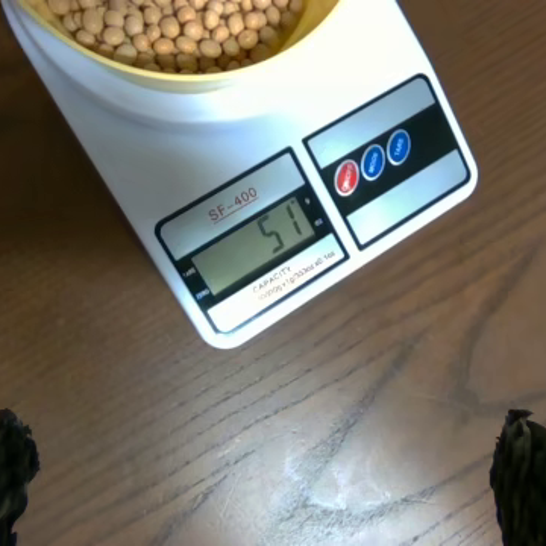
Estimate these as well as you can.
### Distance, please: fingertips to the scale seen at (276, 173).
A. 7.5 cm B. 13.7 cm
B. 13.7 cm

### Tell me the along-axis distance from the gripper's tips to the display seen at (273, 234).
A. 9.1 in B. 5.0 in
B. 5.0 in

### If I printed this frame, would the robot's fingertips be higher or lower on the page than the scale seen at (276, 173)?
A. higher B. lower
B. lower

